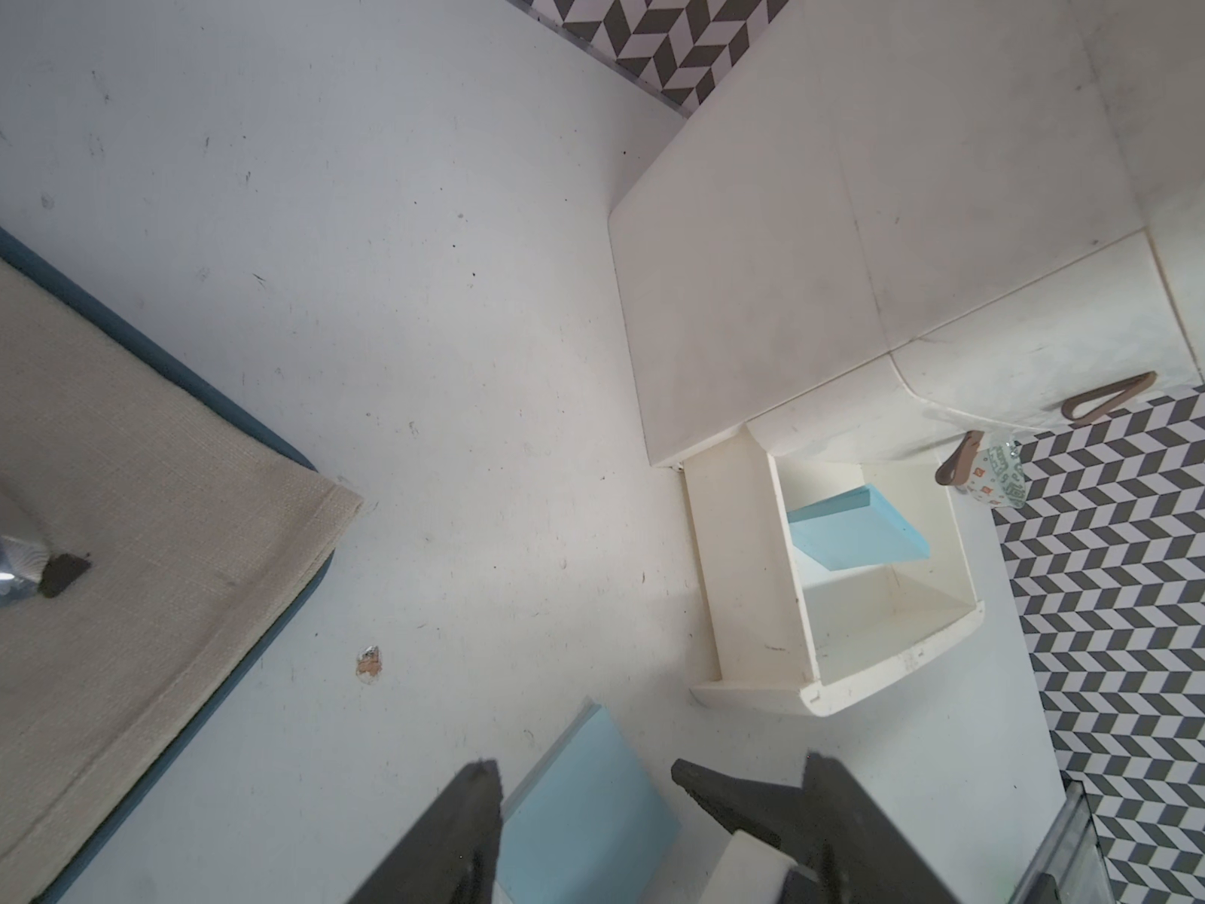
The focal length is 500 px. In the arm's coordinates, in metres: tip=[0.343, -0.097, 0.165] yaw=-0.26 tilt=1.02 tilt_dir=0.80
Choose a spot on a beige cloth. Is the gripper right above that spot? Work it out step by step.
Beige cloth: at (60, 470)
Spot straight below the gripper: (405, 732)
Gap right in the image ≈ -0.116 m
Gap up in the image ≈ 0.075 m
Image right, in the arm's axes = (cos(yaw), sin(yaw)) = (cos(-0.26), sin(-0.26)) = (0.966, -0.257)
Image up, in the arm's axes = (-sin(yaw), cos(yaw)) = (0.257, 0.966)
Move = gap right * image right + gap up * image up = -0.116 * (0.966, -0.257) + 0.075 * (0.257, 0.966) = (-0.093, 0.102) m
Goal = tip + move = (0.343, -0.097) + (-0.093, 0.102) = (0.250, 0.005) m
Length of the move = sqrt((-0.093)^2 + 0.102^2) = 0.138 m
Lined up (within 0.02 m)? 0.138 >= 0.02, so no
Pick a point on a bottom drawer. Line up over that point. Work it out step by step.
Bottom drawer: at (749, 572)
Spot straight below the gripper: (405, 732)
Gap right in the image ≈ 0.159 m
Gap up in the image ≈ 0.072 m
Image right, in the arm's axes = (cos(yaw), sin(yaw)) = (cos(-0.26), sin(-0.26)) = (0.966, -0.257)
Image up, in the arm's axes = (-sin(yaw), cos(yaw)) = (0.257, 0.966)
Move = gap right * image right + gap up * image up = 0.159 * (0.966, -0.257) + 0.072 * (0.257, 0.966) = (0.172, 0.029) m
Goal = tip + move = (0.343, -0.097) + (0.172, 0.029) = (0.515, -0.068) m
Length of the move = sqrt(0.172^2 + 0.029^2) = 0.174 m
Lined up before moving (within 0.02 m)? 0.174 >= 0.02, so no
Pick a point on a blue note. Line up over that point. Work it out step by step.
Blue note: at (858, 533)
Spot straight below the gripper: (405, 732)
Gap right in the image ≈ 0.256 m
Gap up in the image ≈ 0.107 m
Image right, in the arm's axes = (cos(yaw), sin(yaw)) = (cos(-0.26), sin(-0.26)) = (0.966, -0.257)
Image up, in the arm's axes = (-sin(yaw), cos(yaw)) = (0.257, 0.966)
Move = gap right * image right + gap up * image up = 0.256 * (0.966, -0.257) + 0.107 * (0.257, 0.966) = (0.275, 0.038) m
Goal = tip + move = (0.343, -0.097) + (0.275, 0.038) = (0.618, -0.059) m
Length of the move = sqrt(0.275^2 + 0.038^2) = 0.278 m
Lined up before moving (within 0.02 m)? 0.278 >= 0.02, so no
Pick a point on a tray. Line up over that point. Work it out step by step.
Tray: at (99, 306)
Spot straight below the gripper: (405, 732)
Gap right in the image ≈ -0.121 m
Gap up in the image ≈ 0.128 m
Image right, in the arm's axes = (cos(yaw), sin(yaw)) = (cos(-0.26), sin(-0.26)) = (0.966, -0.257)
Image up, in the arm's axes = (-sin(yaw), cos(yaw)) = (0.257, 0.966)
Move = gap right * image right + gap up * image up = -0.121 * (0.966, -0.257) + 0.128 * (0.257, 0.966) = (-0.084, 0.155) m
Goal = tip + move = (0.343, -0.097) + (-0.084, 0.155) = (0.259, 0.058) m
Length of the move = sqrt((-0.084)^2 + 0.155^2) = 0.176 m
Lined up before moving (within 0.02 m)? 0.176 >= 0.02, so no
